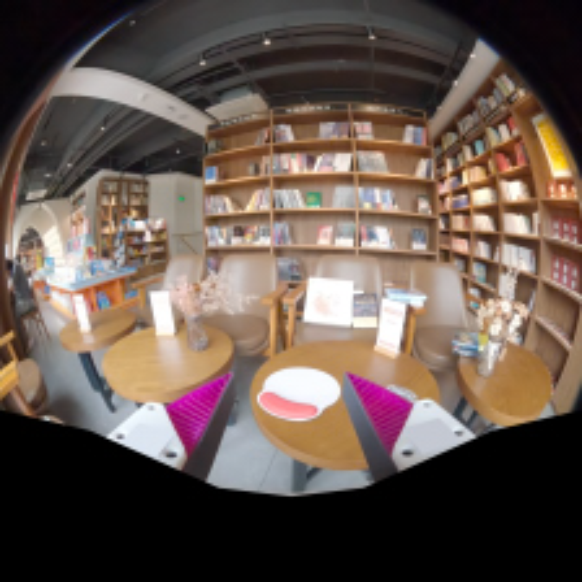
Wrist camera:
(1) Does the white chair at <349, 268> sit beyond the 600 mm mark from the camera? (Y/N)
Solution: Y
(2) I want to know how far the point at <175, 427> is from the camera. [mm]
Solution: 79 mm
(3) What is the depth value of the point at <196, 196> in mm?
Solution: 5681 mm
(4) What's the camera's distance to the point at <261, 419> in mm?
Solution: 527 mm
(5) Work out which of the point at <159, 440> and the point at <380, 180> is closer to the camera.
Solution: the point at <159, 440>
